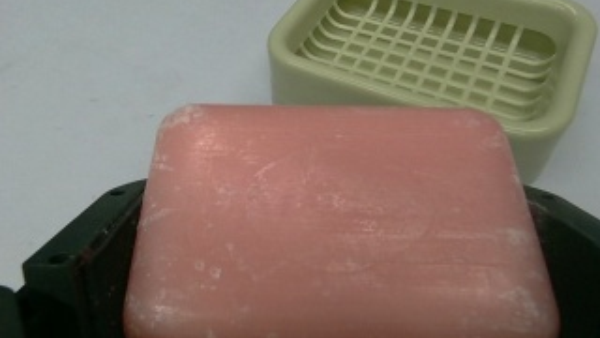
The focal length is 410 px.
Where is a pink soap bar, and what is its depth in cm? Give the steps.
Position in the image: (338, 248)
Edges: (140, 234), (538, 238)
Span in pixels = √((538 - 140)² + (238 - 234)²) = 398 px
Actual span ≈ 7.2 cm
Distance = focal length × actual span / span in pixels = 410 × 7.2 / 398 = 7.4 cm
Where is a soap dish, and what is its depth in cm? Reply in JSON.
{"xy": [396, 34], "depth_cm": 19.4}
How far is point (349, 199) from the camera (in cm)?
7.7
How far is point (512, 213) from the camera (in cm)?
7.5
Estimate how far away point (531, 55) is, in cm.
18.2
